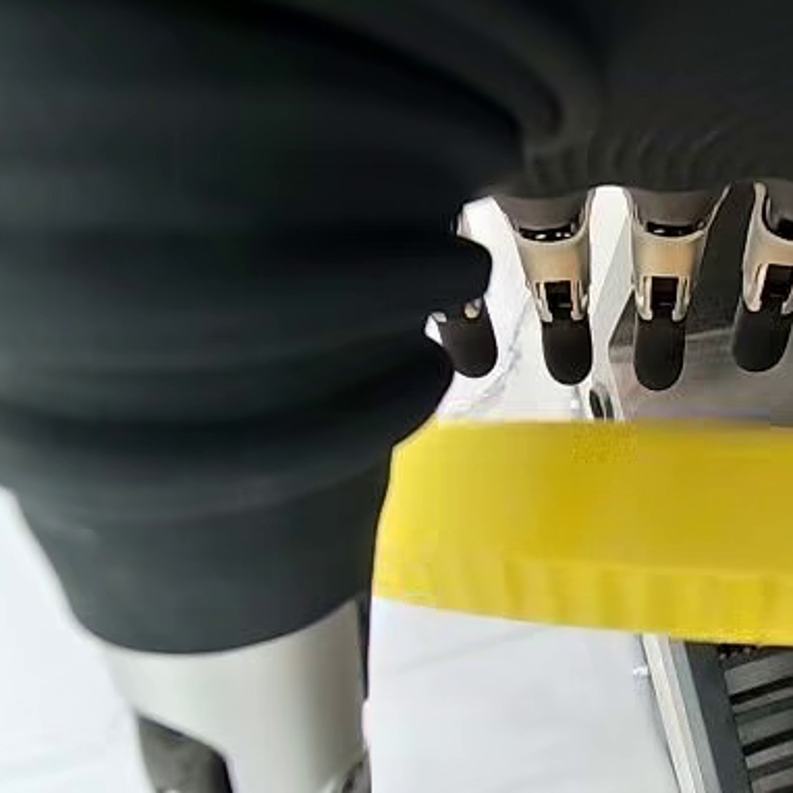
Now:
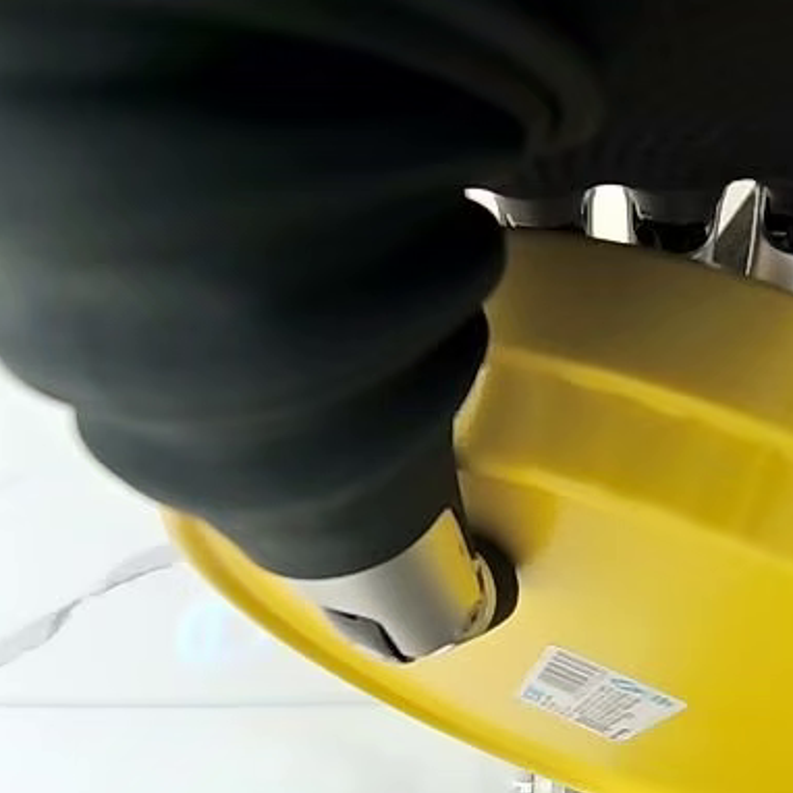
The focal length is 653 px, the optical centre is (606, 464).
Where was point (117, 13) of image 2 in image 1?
on the gripper
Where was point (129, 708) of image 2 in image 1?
hidden
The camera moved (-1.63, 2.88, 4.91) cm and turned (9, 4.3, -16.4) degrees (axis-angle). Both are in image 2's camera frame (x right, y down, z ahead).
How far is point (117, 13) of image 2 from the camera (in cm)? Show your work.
In image 1: it moves with the camera, so can't triangulate
Depth by eye ≈ 3.2 cm
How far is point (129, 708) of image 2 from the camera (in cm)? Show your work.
In image 1: hidden, so can't triangulate
Depth by eye ≈ 37.3 cm
